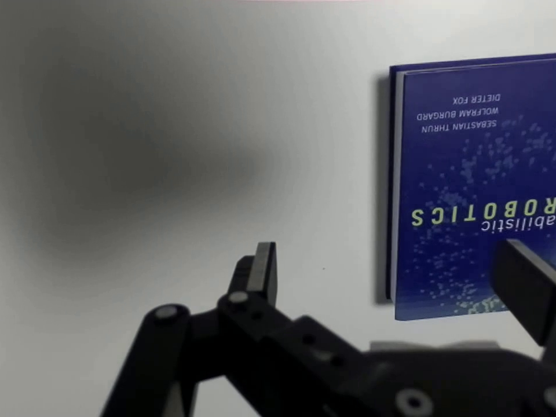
Input: i need the depth for the spot at pixel [58, 68]
Report lengths in centimeters.
Output: roughly 31.9 cm
Input: Report the depth value at the spot at pixel [325, 54]. Report lengths in centimeters.
Output: roughly 31.0 cm
Input: Is the spot at pixel [369, 262] more than 60 cm from where the picture was taken?
Output: no
Input: Farther one, the spot at pixel [505, 268] or the spot at pixel [35, 94]?
Output: the spot at pixel [35, 94]
Input: Could you tell me how far apart the spot at pixel [35, 94] and the spot at pixel [244, 148] really are, in centimeters?
Output: roughly 16.8 cm
Input: In the actual world, the spot at pixel [325, 54] is how far from the spot at pixel [505, 268], in centimeters?
Output: roughly 22.5 cm
Input: What's the z-distance of the spot at pixel [93, 302] from the camera, in centimeters?
Output: roughly 41.6 cm
